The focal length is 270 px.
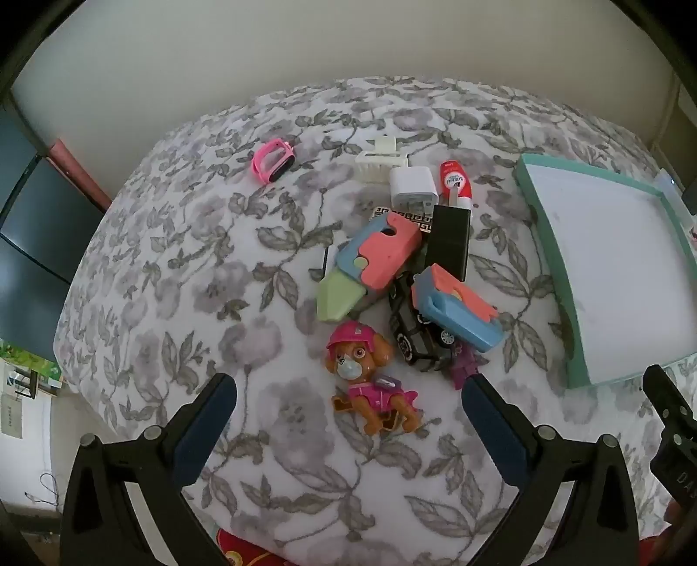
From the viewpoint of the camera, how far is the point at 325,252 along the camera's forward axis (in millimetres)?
240

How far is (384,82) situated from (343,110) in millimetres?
128

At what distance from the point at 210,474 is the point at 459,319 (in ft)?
0.775

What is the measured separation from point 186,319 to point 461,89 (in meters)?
0.534

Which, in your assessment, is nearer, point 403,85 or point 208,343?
point 208,343

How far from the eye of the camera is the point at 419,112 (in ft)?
0.934

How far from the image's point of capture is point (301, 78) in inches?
16.81

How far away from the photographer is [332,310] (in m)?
0.172

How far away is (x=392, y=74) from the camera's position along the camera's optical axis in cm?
38.4

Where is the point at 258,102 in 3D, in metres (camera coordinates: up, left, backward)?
(0.427, 0.194, -0.442)

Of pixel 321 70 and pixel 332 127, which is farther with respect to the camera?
pixel 321 70

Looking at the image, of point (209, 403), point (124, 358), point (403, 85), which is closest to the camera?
point (209, 403)

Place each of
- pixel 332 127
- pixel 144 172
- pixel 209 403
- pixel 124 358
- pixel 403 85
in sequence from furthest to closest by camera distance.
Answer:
pixel 144 172 → pixel 403 85 → pixel 332 127 → pixel 124 358 → pixel 209 403

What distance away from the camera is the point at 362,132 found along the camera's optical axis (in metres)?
0.297

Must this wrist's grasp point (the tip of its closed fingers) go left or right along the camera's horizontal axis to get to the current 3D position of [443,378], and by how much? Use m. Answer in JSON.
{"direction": "right", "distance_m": 0.068}

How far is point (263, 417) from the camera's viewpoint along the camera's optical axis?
19.1 cm

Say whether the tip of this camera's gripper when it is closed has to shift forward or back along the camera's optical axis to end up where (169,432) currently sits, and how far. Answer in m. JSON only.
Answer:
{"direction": "back", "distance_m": 0.067}

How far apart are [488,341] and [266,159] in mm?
331

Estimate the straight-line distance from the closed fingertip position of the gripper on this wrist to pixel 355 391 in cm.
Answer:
4.4

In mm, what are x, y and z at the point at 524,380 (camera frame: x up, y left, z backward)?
(-60, -131, -161)

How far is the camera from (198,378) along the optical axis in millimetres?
217

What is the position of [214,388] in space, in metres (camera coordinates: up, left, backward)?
(-0.035, 0.052, -0.091)

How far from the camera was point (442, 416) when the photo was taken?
0.547 feet

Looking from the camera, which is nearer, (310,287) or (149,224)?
(310,287)

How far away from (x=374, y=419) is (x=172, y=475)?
0.413ft

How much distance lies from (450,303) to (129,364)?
35.4cm

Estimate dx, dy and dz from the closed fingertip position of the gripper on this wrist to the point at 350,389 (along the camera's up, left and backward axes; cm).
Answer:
(-2.4, -0.2, -3.9)
